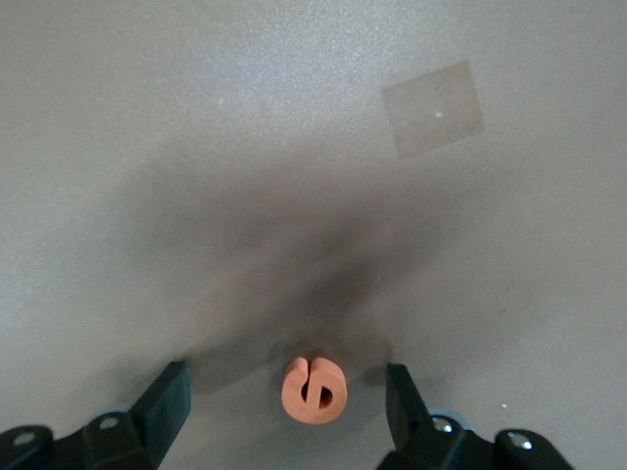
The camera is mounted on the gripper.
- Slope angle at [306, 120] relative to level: 0°
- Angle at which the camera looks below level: 76°
